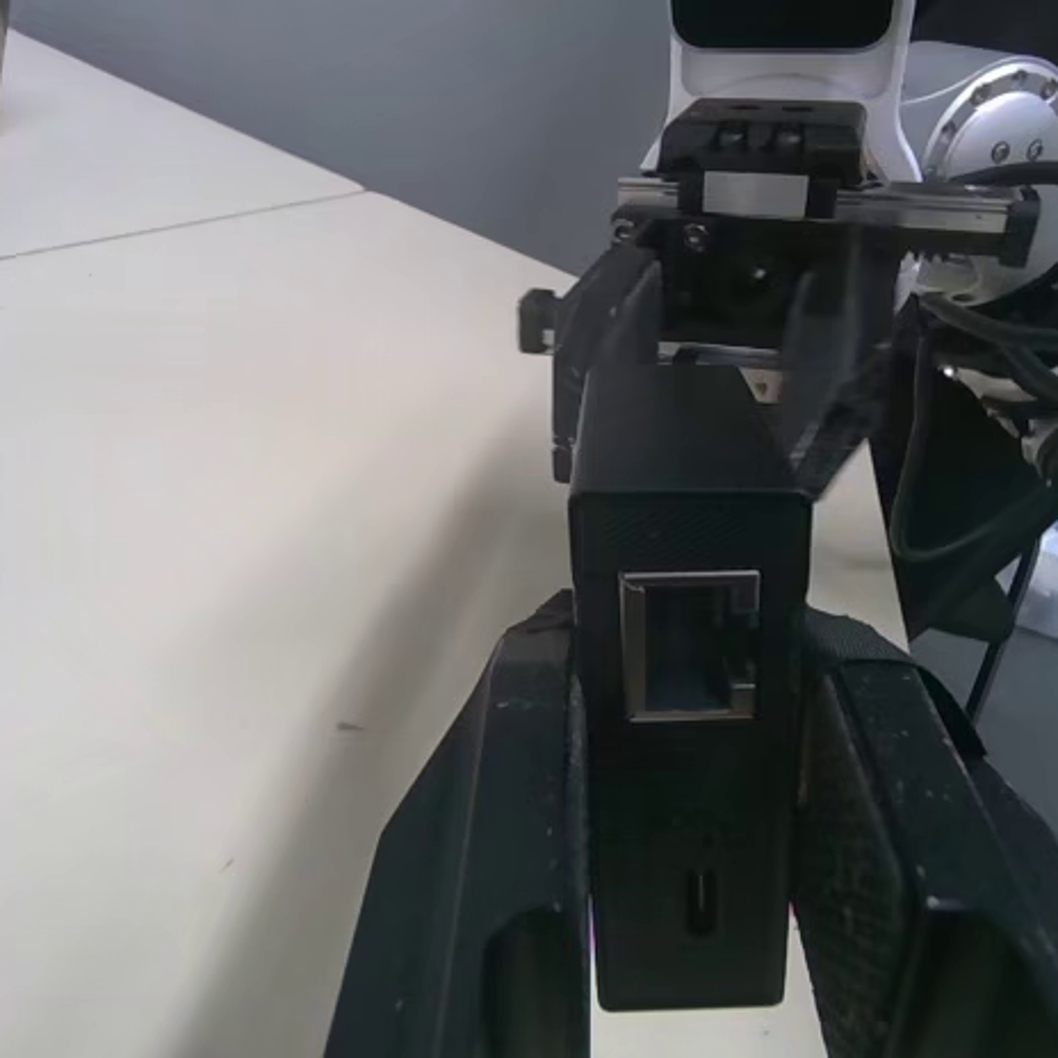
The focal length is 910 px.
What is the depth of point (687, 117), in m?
0.186
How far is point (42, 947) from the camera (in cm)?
14.6
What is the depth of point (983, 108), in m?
0.279
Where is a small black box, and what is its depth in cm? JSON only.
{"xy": [692, 682], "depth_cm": 7.8}
